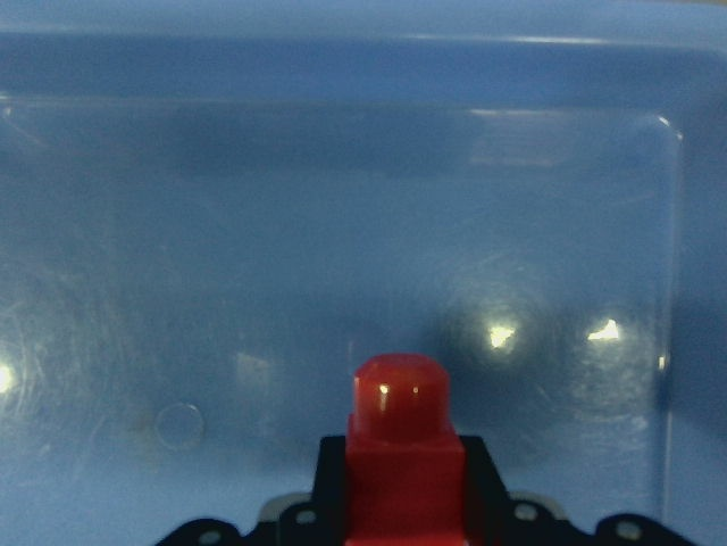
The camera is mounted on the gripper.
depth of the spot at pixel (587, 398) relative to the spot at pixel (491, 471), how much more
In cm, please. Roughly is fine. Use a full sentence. The difference in camera distance, the spot at pixel (587, 398) minus the spot at pixel (491, 471), is 5 cm.
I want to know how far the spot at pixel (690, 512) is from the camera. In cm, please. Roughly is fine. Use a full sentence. The range from the camera to the spot at pixel (690, 512) is 18 cm.
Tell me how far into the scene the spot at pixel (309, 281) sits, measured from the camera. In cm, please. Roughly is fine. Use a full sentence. The distance from the camera to the spot at pixel (309, 281) is 18 cm.
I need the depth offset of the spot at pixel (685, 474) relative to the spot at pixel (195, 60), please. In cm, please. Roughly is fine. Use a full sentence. In this image, the spot at pixel (685, 474) is behind the spot at pixel (195, 60) by roughly 3 cm.
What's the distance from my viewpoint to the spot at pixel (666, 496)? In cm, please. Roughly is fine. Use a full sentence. In camera coordinates, the spot at pixel (666, 496) has a depth of 19 cm.
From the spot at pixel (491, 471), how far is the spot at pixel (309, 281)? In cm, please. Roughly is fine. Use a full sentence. Between the spot at pixel (491, 471) and the spot at pixel (309, 281), the distance is 8 cm.
